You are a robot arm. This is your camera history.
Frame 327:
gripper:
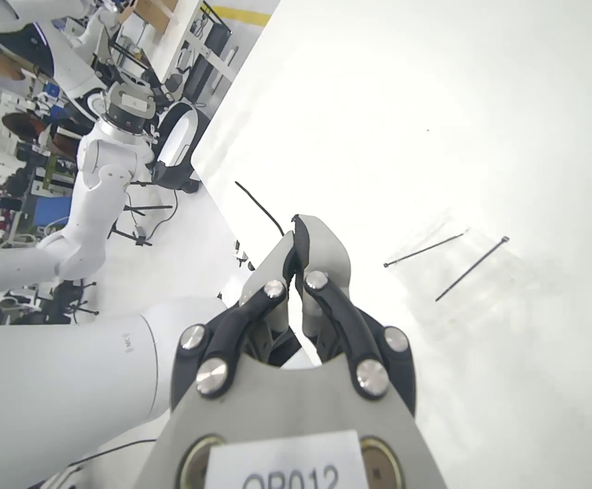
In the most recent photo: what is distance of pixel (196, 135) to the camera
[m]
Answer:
About 1.622 meters.
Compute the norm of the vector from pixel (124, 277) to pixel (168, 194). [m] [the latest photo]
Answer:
It's about 1.407 meters.
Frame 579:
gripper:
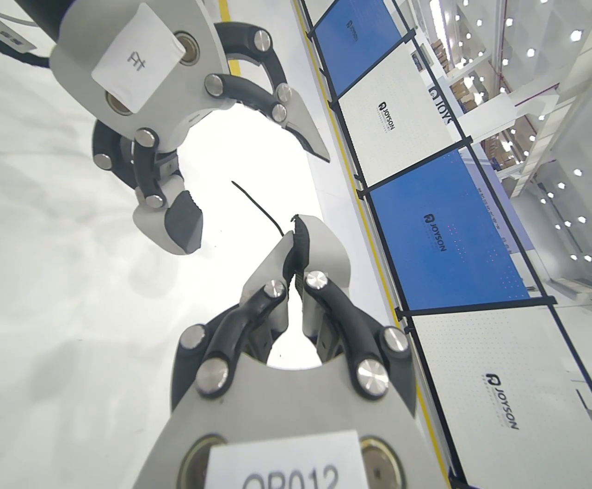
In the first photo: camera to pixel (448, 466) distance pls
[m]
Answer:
That's 0.215 meters.
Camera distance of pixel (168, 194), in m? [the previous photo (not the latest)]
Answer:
Looks like 2.303 meters.
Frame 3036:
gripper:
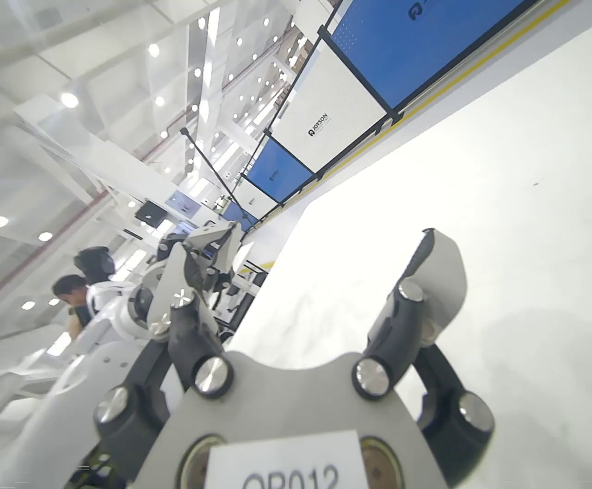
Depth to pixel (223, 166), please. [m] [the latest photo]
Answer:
Maybe 6.425 meters.
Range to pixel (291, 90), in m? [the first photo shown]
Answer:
Close to 0.453 meters.
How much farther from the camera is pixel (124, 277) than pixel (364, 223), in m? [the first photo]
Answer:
2.404 meters.
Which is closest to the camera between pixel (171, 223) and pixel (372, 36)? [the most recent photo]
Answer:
pixel (372, 36)
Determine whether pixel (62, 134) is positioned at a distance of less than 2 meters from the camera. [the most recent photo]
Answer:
no
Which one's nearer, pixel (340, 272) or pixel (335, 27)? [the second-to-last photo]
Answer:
It looks like pixel (340, 272) is nearer.
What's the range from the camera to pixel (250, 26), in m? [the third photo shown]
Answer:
Approximately 6.325 meters.
